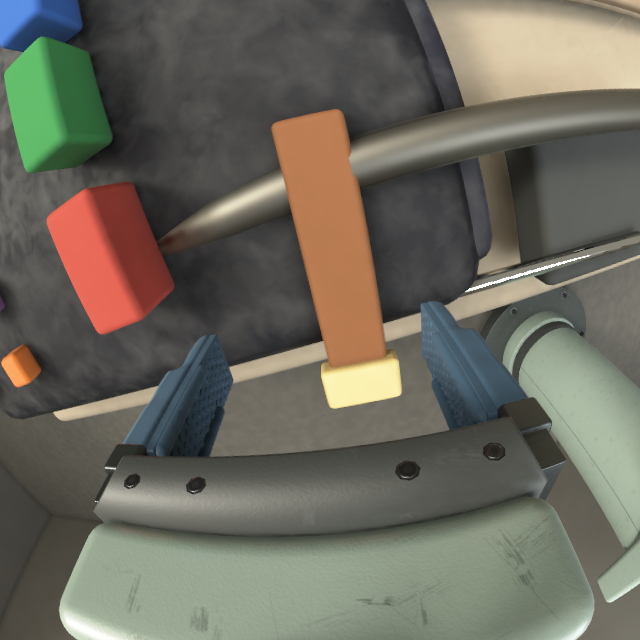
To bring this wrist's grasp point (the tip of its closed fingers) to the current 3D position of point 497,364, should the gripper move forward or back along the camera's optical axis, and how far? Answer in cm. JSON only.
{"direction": "back", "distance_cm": 6.1}

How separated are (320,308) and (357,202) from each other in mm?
100

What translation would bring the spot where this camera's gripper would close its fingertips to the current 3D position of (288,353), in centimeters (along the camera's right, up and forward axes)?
(-5.0, -4.1, 35.6)

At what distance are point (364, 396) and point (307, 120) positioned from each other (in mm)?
267

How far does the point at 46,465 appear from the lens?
1.410 meters

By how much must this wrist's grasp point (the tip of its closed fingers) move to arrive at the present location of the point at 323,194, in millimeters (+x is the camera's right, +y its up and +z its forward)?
(2, 114, 101)

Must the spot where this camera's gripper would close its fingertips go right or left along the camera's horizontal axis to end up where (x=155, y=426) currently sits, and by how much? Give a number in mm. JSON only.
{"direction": "left", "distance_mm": 54}

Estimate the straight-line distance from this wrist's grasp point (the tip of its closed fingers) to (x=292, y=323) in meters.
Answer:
0.180

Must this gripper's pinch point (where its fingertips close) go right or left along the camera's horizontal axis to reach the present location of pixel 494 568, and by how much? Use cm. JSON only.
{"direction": "right", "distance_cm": 2.5}

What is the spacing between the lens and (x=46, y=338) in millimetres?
339

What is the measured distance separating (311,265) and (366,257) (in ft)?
0.158

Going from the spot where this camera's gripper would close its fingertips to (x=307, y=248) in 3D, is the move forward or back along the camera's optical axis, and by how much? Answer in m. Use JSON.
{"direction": "forward", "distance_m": 0.121}

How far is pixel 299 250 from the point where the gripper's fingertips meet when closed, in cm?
16.4

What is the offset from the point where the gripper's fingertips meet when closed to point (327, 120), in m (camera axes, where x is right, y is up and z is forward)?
(0.005, 0.170, 0.074)

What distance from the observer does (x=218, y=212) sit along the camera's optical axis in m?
0.272

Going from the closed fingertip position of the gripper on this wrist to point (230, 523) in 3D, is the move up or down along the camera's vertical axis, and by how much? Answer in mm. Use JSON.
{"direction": "down", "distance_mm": 26}

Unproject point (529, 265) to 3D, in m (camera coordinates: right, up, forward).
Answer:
(0.242, 0.063, 0.323)

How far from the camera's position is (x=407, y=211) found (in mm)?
281

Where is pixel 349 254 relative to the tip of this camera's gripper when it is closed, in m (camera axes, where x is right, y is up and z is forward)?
(0.025, 0.068, 0.123)

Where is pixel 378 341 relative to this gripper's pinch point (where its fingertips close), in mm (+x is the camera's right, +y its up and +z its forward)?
(56, -9, 161)
